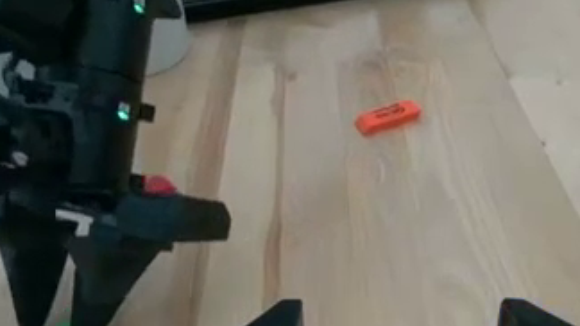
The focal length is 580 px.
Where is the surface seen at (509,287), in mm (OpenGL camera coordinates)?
(122, -69, -307)

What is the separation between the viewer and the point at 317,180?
0.415m

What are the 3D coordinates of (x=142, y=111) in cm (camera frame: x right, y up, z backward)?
(-8.1, 2.7, -33.5)

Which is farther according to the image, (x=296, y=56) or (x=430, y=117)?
(x=296, y=56)

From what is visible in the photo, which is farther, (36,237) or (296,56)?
(296,56)

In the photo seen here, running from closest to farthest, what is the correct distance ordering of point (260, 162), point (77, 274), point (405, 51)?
1. point (77, 274)
2. point (260, 162)
3. point (405, 51)

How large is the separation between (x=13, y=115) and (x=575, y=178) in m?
0.327

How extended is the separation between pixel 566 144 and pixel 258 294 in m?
0.237

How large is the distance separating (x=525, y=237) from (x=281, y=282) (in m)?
0.149

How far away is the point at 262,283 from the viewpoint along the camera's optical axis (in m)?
0.347

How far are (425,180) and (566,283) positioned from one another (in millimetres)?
122

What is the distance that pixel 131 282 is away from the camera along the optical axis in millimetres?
326

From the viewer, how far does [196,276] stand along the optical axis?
1.189 ft

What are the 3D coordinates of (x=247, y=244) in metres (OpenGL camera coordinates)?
(-0.027, -0.053, -0.377)

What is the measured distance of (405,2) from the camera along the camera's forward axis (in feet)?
2.038

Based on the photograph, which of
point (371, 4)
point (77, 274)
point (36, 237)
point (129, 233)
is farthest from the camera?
point (371, 4)

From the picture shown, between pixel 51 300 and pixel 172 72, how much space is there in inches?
11.55

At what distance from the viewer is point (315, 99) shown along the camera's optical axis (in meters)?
0.502

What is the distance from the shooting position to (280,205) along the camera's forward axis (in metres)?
0.402

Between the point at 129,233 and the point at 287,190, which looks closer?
the point at 129,233

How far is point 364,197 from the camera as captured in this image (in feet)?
1.280

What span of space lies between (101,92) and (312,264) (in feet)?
0.500

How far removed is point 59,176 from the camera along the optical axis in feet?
0.991
